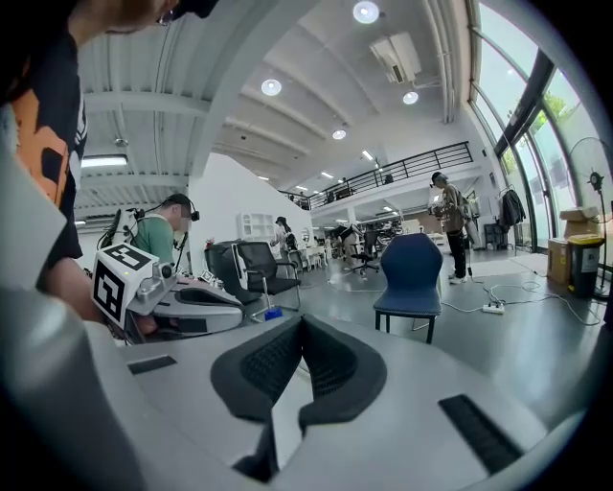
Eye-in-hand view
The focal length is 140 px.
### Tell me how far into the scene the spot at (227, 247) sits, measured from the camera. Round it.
About 2.10 metres.

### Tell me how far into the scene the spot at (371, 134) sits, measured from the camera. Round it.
About 4.96 metres.

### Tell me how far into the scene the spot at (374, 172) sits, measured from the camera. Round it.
About 5.51 metres.

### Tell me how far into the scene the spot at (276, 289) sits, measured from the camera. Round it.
About 1.49 metres.

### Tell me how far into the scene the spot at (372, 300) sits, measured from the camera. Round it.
About 1.81 metres.

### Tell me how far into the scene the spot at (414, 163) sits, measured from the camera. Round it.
About 4.25 metres.

